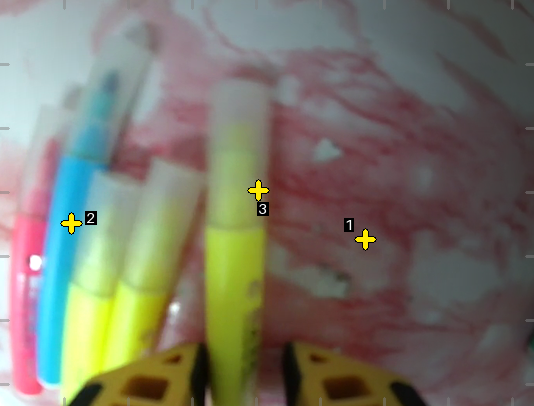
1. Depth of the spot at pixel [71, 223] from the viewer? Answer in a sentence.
The camera is 8.3 cm from the spot at pixel [71, 223].
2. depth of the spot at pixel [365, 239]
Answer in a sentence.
That's 8.8 cm.
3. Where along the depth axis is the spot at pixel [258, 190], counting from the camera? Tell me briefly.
Roughly 7.9 cm.
